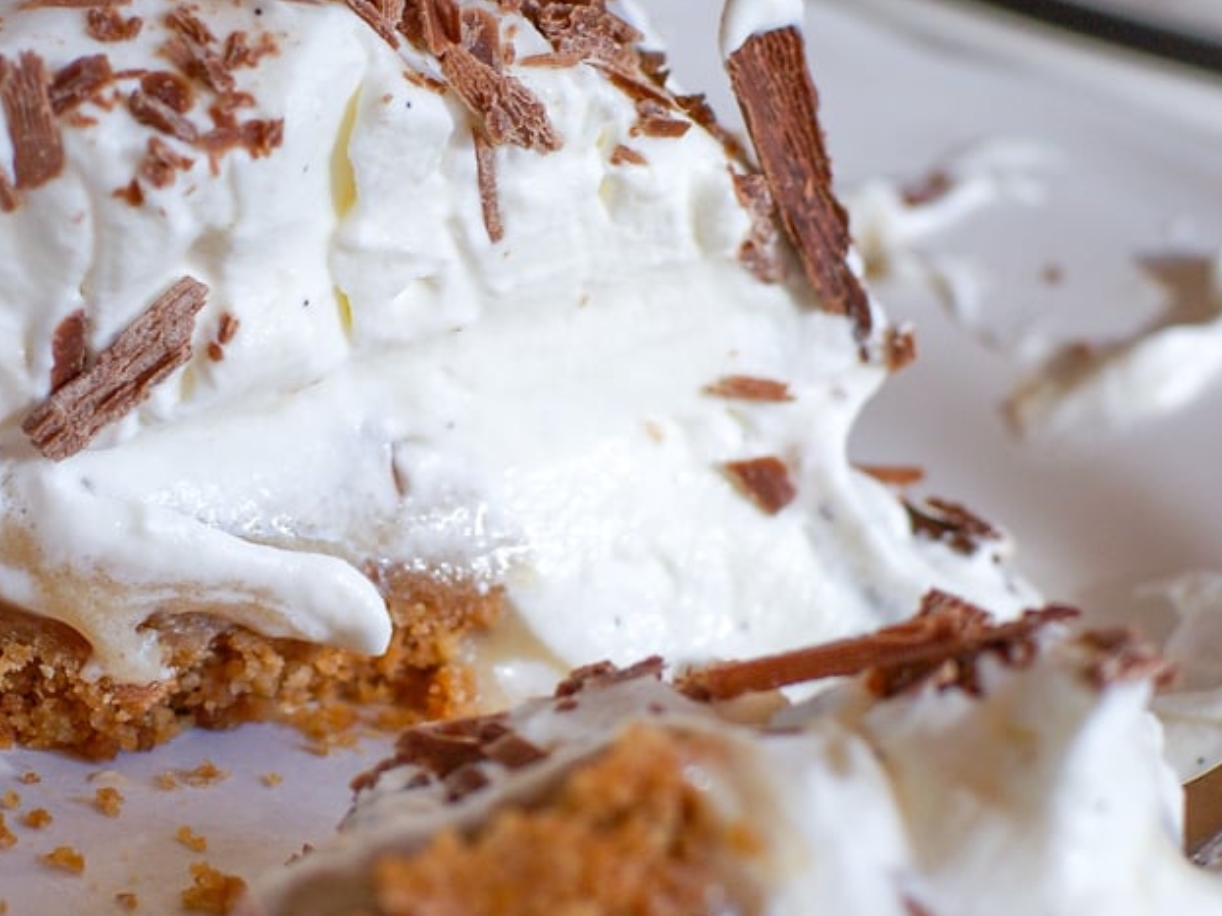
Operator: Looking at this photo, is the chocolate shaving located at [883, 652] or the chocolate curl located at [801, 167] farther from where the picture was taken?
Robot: the chocolate curl
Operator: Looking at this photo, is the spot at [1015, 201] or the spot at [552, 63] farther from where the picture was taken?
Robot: the spot at [1015, 201]
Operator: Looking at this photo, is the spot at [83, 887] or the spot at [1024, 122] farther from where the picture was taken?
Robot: the spot at [1024, 122]
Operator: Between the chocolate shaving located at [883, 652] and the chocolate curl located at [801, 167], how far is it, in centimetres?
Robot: 5 cm
